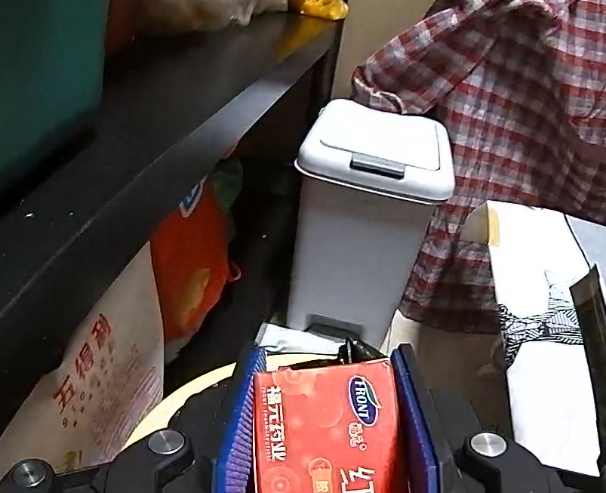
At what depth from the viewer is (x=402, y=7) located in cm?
63.3

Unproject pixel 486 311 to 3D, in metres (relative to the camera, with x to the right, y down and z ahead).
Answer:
(0.326, 0.117, 0.780)

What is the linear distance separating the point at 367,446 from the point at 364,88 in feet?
2.13

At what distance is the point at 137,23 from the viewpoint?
0.38 m

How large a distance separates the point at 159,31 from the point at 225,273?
299 mm

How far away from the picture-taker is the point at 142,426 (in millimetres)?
287

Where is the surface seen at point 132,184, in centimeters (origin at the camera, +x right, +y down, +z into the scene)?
(-7.7, -2.8, 20.0)

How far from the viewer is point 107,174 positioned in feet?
0.67

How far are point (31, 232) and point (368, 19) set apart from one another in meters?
0.64

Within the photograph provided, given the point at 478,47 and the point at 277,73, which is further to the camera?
the point at 478,47

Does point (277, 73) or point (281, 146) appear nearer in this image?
point (277, 73)

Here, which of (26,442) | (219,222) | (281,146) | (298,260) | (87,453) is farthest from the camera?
(281,146)

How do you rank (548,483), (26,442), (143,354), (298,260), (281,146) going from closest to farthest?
(548,483), (26,442), (143,354), (298,260), (281,146)

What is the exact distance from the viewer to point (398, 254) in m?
0.60

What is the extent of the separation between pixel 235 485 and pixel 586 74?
748 mm

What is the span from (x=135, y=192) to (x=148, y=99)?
11.0cm

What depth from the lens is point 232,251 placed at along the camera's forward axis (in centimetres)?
76.2

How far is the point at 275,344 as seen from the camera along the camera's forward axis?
2.280 ft

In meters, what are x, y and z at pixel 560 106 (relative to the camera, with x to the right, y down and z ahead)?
(0.407, -0.224, 0.633)

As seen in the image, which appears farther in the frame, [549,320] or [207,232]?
[207,232]

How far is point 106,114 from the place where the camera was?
0.26 m

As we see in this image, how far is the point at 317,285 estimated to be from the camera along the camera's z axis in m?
0.67

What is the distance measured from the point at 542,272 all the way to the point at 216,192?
46.0 cm
